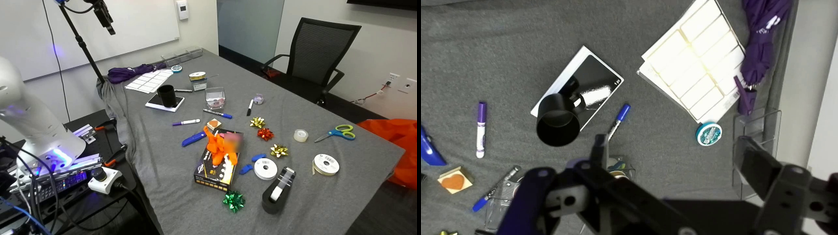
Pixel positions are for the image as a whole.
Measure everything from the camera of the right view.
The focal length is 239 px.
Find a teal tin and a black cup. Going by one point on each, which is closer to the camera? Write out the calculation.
Teal tin: pixel (708, 134), depth ≈ 74.5 cm
Black cup: pixel (553, 104), depth ≈ 47.1 cm
Depths: 47.1 < 74.5
Closer to the camera: black cup
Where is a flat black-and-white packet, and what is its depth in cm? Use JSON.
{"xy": [593, 73], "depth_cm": 54.5}
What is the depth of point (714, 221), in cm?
8.4
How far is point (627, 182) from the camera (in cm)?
9.4
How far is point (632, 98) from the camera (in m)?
0.617
